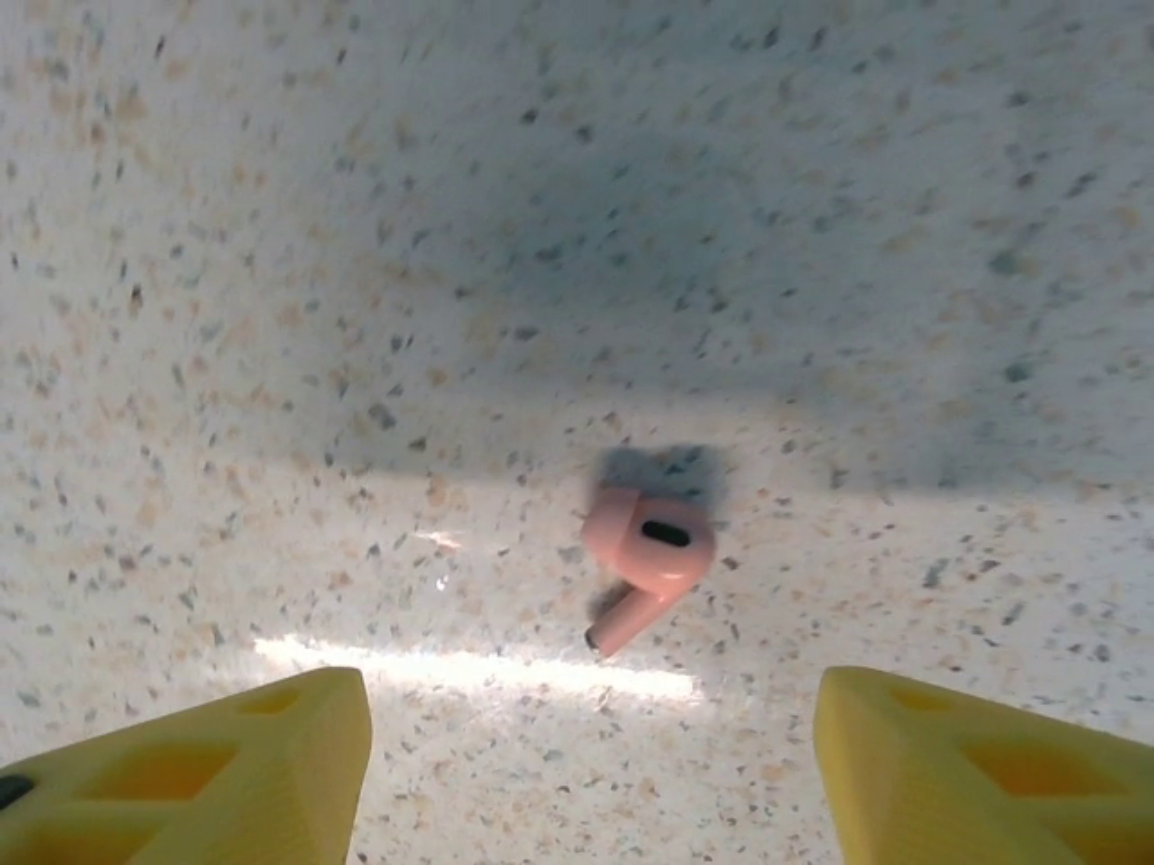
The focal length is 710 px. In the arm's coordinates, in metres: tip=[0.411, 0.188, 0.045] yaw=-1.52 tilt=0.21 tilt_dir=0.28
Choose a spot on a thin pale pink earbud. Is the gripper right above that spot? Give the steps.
Thin pale pink earbud: pixel (659, 541)
Going straight down, the gripper lands at: (598, 588)
Error right in the image ~ 0.010 m
Error up in the image ~ 0.015 m
Image right, in the arm's axes = (cos(yaw), sin(yaw)) = (cos(-1.52), sin(-1.52)) = (0.051, -0.999)
Image up, in the arm's axes = (-sin(yaw), cos(yaw)) = (0.999, 0.051)
Move = error right * image right + error up * image up = 0.010 * (0.051, -0.999) + 0.015 * (0.999, 0.051) = (0.015, -0.009) m
Goal = tip + move = (0.411, 0.188) + (0.015, -0.009) = (0.426, 0.179) m
Distance to move = sqrt(0.015**2 + (-0.009)**2) = 0.017 m
Lined up (within 0.02 m)? 0.017 < 0.02, so yes
